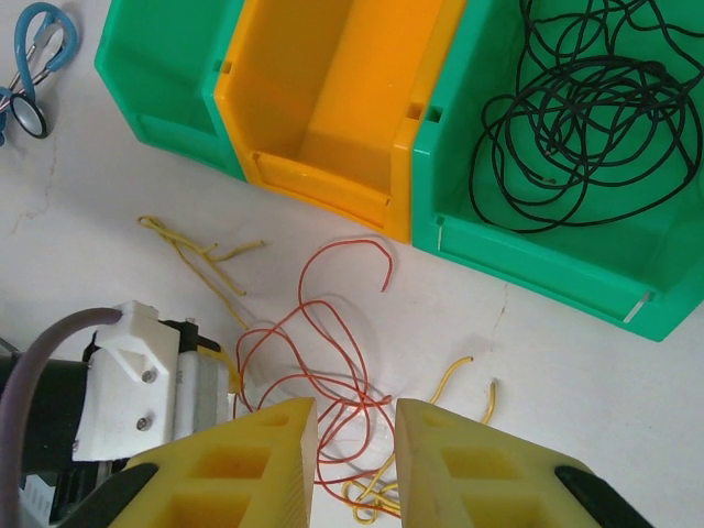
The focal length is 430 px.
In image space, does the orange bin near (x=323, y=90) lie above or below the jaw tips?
above
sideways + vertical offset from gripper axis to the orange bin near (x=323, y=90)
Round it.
left 0.02 m, up 0.05 m
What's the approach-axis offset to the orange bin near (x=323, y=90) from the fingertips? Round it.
0.25 m
